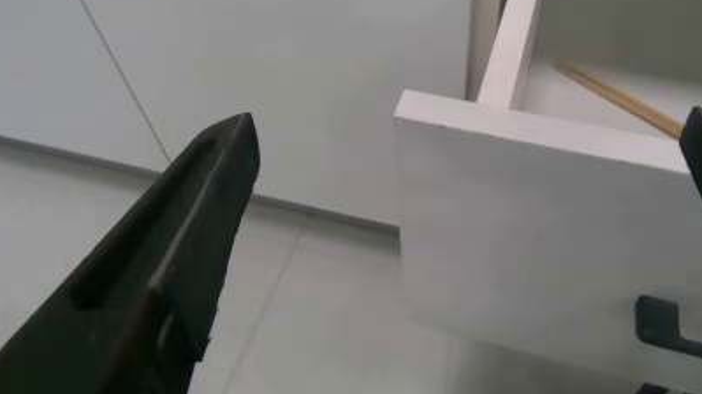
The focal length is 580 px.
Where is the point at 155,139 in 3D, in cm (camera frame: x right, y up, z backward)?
(-23.0, 7.0, -72.4)

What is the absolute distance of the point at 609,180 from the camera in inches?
9.04

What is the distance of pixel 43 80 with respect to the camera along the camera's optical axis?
0.704 m

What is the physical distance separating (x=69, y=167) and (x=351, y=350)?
19.96 inches

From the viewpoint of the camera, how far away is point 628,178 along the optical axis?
0.225 meters

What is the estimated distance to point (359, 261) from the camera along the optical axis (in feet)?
2.450

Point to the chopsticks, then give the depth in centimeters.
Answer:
[618,97], 45.8 centimeters

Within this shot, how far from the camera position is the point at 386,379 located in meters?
0.666

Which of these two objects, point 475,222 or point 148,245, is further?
point 475,222

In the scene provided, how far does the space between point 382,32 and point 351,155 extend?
0.171m

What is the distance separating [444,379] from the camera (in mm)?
658

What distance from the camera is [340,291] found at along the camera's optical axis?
0.730 m

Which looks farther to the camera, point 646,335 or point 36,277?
point 36,277

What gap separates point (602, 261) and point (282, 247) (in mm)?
539

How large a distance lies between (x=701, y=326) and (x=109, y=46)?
0.577m

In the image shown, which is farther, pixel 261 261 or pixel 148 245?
pixel 261 261

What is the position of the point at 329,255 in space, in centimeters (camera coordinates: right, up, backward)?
(-2.5, -7.4, -75.6)

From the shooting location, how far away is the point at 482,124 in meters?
0.238
